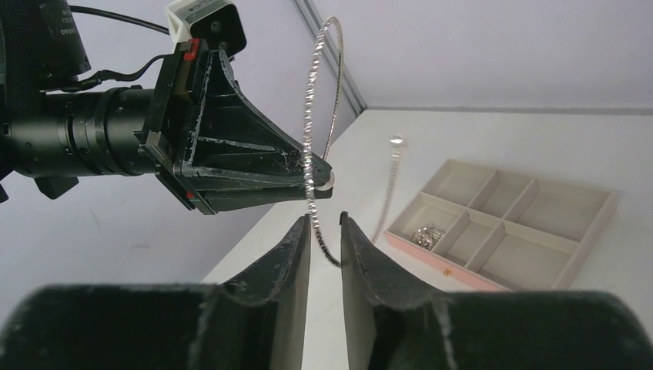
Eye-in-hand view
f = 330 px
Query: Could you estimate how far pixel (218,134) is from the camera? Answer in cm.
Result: 20.8
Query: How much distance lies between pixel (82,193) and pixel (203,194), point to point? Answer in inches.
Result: 20.7
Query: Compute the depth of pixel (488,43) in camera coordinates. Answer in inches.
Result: 22.0
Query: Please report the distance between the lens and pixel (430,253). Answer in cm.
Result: 41.9
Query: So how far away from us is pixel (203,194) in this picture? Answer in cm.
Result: 20.8
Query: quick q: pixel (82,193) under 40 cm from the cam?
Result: No
